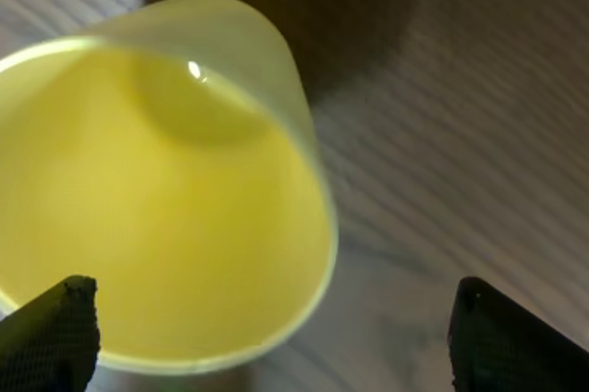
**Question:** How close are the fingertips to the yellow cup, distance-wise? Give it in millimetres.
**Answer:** 77 millimetres

